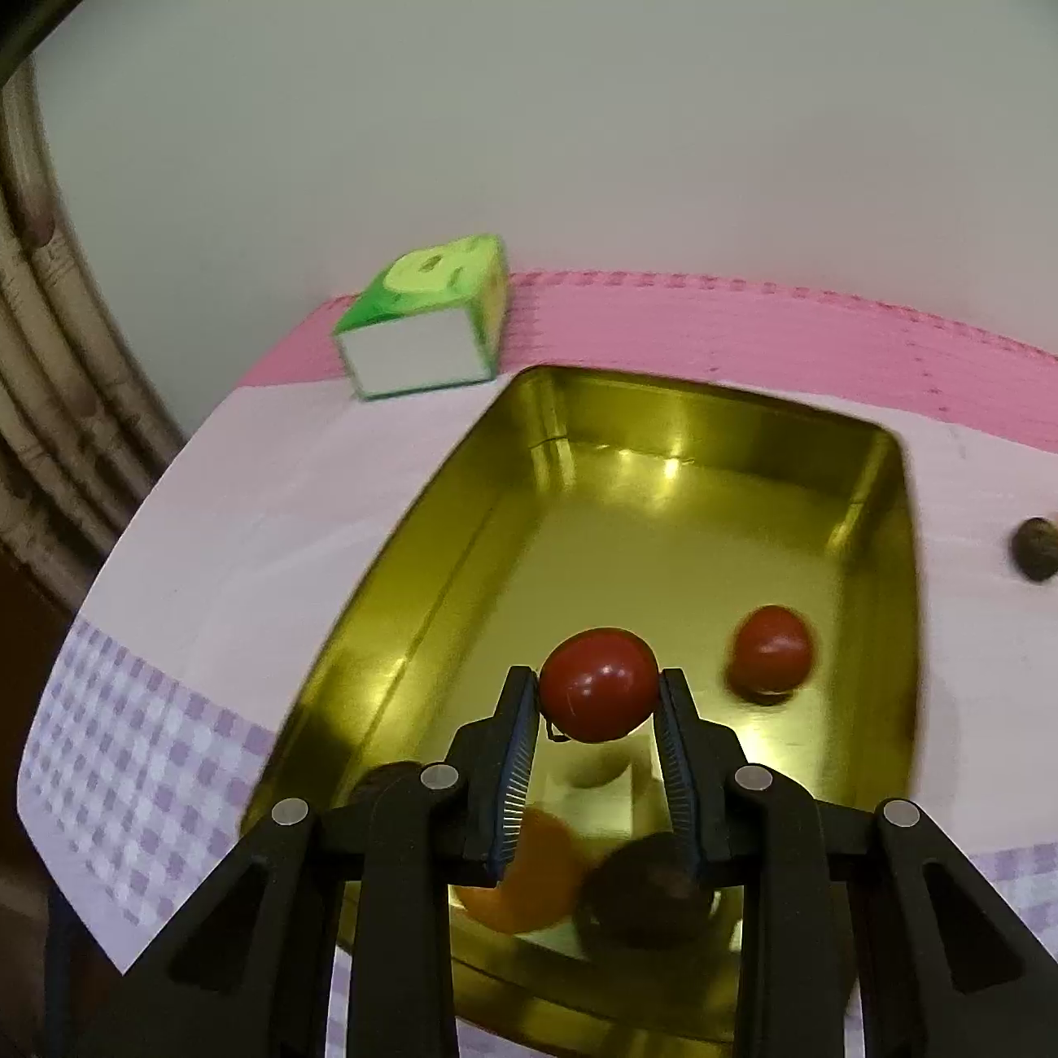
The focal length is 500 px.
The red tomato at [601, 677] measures 0.027 m across.
